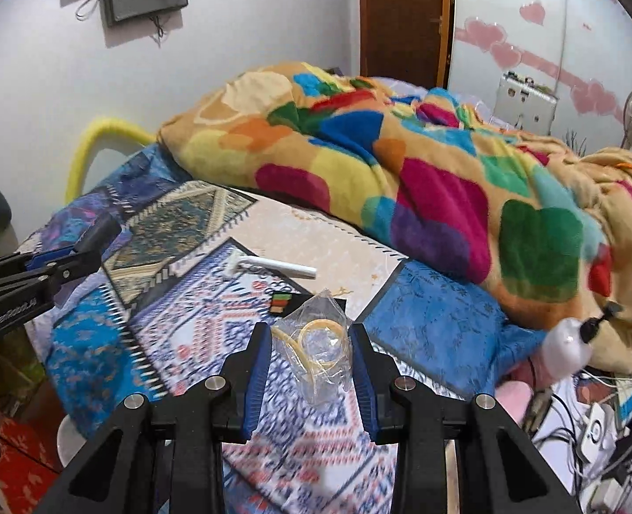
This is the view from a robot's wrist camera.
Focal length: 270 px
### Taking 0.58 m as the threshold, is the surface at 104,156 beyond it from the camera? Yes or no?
Yes.

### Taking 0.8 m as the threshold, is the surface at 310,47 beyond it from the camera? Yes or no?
Yes.

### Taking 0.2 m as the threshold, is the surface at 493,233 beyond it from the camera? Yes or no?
Yes.

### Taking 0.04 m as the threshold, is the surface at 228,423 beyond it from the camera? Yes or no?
Yes.

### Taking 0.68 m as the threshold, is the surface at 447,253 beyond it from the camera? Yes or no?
No.

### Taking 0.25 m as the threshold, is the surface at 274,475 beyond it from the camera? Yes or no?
No.

